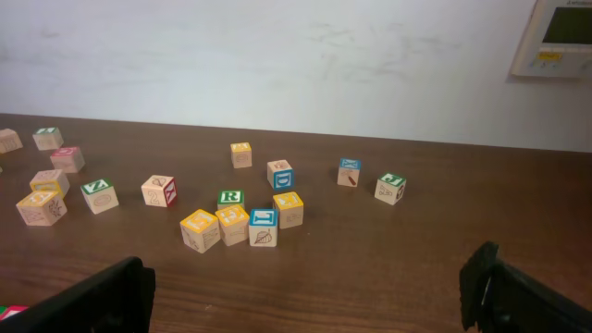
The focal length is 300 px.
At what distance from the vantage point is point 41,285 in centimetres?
28.8

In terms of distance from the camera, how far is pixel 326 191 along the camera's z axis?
0.444 meters

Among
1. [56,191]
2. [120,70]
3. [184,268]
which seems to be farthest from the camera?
[120,70]

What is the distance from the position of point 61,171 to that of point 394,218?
1.502 feet

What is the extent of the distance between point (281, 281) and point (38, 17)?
683mm

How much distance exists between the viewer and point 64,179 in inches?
16.33

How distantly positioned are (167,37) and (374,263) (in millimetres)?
534

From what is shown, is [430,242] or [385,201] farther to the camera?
[385,201]

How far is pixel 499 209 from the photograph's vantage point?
16.32 inches

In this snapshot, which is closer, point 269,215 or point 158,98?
point 269,215

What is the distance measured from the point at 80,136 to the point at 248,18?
1.315ft

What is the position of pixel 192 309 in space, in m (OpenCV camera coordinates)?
(-0.091, 0.131, 0.271)

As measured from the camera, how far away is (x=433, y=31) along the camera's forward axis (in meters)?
0.510

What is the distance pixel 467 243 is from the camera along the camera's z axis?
0.354 meters

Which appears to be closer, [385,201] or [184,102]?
[385,201]

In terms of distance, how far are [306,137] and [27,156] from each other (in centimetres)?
49.6

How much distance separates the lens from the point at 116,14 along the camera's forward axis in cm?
55.5

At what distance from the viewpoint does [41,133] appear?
0.522 metres

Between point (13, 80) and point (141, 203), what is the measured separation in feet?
1.719

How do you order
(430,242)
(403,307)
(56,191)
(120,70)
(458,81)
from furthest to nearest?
(120,70) > (458,81) > (56,191) > (430,242) > (403,307)

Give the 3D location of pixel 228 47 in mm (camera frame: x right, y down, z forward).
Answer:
(-121, -222, 563)

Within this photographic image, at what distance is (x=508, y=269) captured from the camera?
3.03 inches

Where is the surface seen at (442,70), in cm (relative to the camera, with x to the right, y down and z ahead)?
(27.0, -17.2, 54.0)
